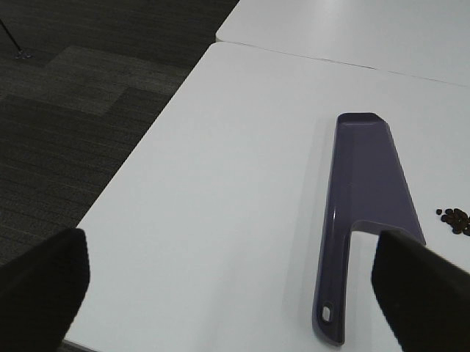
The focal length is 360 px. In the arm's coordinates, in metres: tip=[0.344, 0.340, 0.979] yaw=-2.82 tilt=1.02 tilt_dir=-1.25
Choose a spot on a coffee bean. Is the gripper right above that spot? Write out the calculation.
Coffee bean: pixel (455, 218)
Spot straight below the gripper: below the image
Offset right in the image ~ 0.272 m
Offset up in the image ~ 0.164 m
Image right, in the arm's axes = (cos(yaw), sin(yaw)) = (cos(-2.82), sin(-2.82)) = (-0.949, -0.316)
Image up, in the arm's axes = (-sin(yaw), cos(yaw)) = (0.316, -0.949)
Move = offset right * image right + offset up * image up = 0.272 * (-0.949, -0.316) + 0.164 * (0.316, -0.949) = (-0.206, -0.242) m
Target = tip + move = (0.344, 0.340) + (-0.206, -0.242) = (0.138, 0.098) m
Distance to move = sqrt((-0.206)**2 + (-0.242)**2) = 0.318 m
Lined up (within 0.02 m)? 0.318 >= 0.02, so no
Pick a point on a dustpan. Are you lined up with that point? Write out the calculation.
Dustpan: pixel (363, 199)
Spot straight below the gripper: below the image
Offset right in the image ~ 0.167 m
Offset up in the image ~ 0.189 m
Image right, in the arm's axes = (cos(yaw), sin(yaw)) = (cos(-2.82), sin(-2.82)) = (-0.949, -0.316)
Image up, in the arm's axes = (-sin(yaw), cos(yaw)) = (0.316, -0.949)
Move = offset right * image right + offset up * image up = 0.167 * (-0.949, -0.316) + 0.189 * (0.316, -0.949) = (-0.099, -0.232) m
Target = tip + move = (0.344, 0.340) + (-0.099, -0.232) = (0.245, 0.108) m
Distance to move = sqrt((-0.099)**2 + (-0.232)**2) = 0.252 m
Lined up (within 0.02 m)? 0.252 >= 0.02, so no
